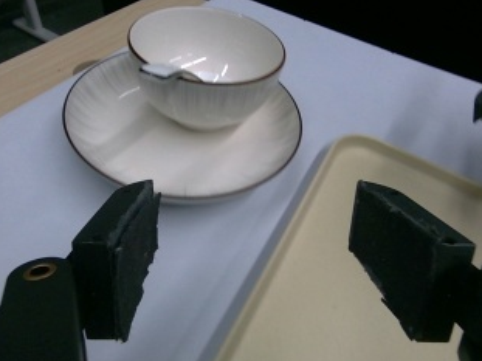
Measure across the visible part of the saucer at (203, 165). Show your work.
Real size: about 16.9 cm
Edges: (63, 109), (290, 158)
Size in the image = sqrt((290 - 63)^2 + (158 - 109)^2) = 232 px
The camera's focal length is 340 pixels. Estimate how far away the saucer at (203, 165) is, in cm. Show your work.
Depth = focal length * real size / size in the image = 340 * 16.9 / 232 = 24.8 cm
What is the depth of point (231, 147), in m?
0.272
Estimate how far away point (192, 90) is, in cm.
21.4
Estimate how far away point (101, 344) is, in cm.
17.4
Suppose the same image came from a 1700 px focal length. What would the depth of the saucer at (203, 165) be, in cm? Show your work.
Depth = focal length * real size / size in the image = 1700 * 16.9 / 232 = 123.8 cm
